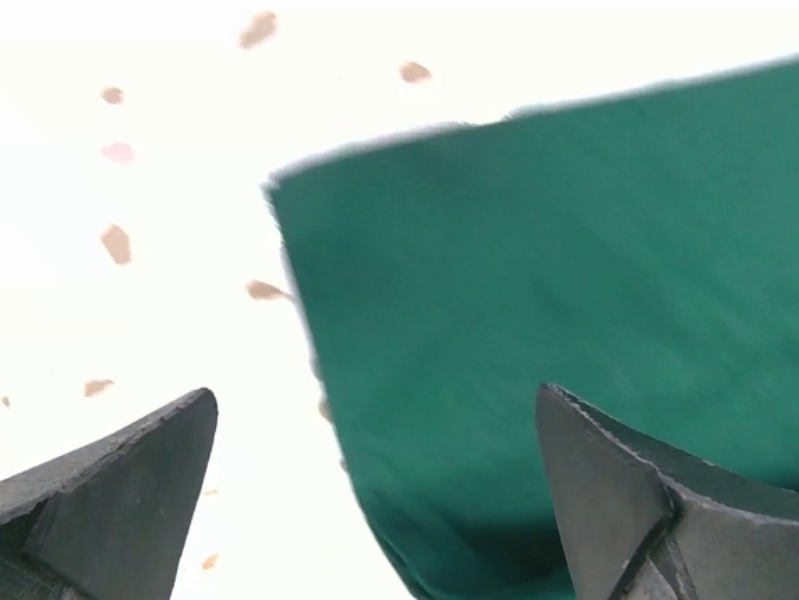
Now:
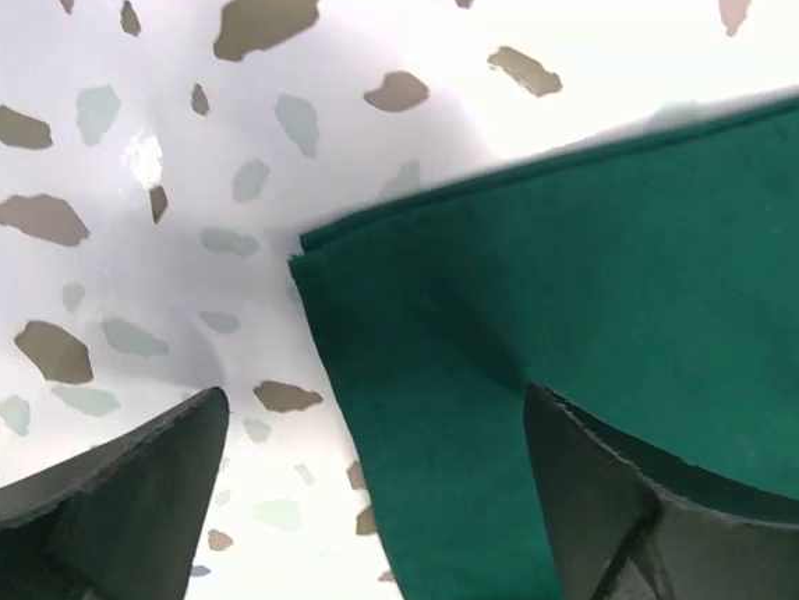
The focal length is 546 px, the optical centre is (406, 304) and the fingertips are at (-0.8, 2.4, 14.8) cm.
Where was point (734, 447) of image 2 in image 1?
[609, 372]
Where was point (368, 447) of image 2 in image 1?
[329, 354]
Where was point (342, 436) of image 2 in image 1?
[305, 332]
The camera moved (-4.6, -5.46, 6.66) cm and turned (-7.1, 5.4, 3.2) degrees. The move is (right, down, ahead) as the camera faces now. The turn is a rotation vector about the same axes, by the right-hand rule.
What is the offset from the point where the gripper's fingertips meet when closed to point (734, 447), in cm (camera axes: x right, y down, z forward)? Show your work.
Same point in image 1: (609, 372)
Lens distortion: small
With the camera's turn undone = (609, 372) rotated by (7.1, -5.4, -3.2) degrees = (553, 293)
Parallax in x = 553 - 734 = -181 px
Pixels from centre = 553 - 406 = 147 px
Depth = (focal length × move right - pixels from centre × move ahead) / parallax = (546 × (-4.6) - 147 × 6.66) / (-181) = (-2511.6 - 979.02) / (-181) = -3490.62 / (-181) = 19.3 cm
Right of the camera ≈ 11.8 cm
Down from the camera ≈ 5.1 cm
From the fingertips = (right, down, depth) - fingertips = (11.8, 5.1, 19.3) - (-0.8, 2.4, 14.8) = (12.6, 2.7, 4.5) cm
Would the fingertips close on that exact spot? no
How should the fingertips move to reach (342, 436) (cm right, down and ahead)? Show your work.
Same point in image 1: (305, 332)
Lens distortion: small
With the camera's turn undone = (305, 332) rotated by (7.1, -5.4, -3.2) degrees = (250, 271)
Parallax in y = 271 - 436 = -165 px
Pixels from centre = 271 - 304 = -33 px
Depth = (focal length × move down - pixels from centre × move ahead) / parallax = (546 × (-5.46) - (-33) × 6.66) / (-165) = (-2981.16 - (-219.78)) / (-165) = -2761.38 / (-165) = 16.7 cm
Right of the camera = (x - centre x) × depth / focal length = (342 - 406) × 16.7 / 546 = -2.0 cm
Down from the camera = (y - centre y) × depth / focal length = (436 - 304) × 16.7 / 546 = 4.0 cm
From the fingertips = (right, down, depth) - fingertips = (-2.0, 4.0, 16.7) - (-0.8, 2.4, 14.8) = (-1.2, 1.6, 1.9) cm
Would the fingertips close on that exact spot? no
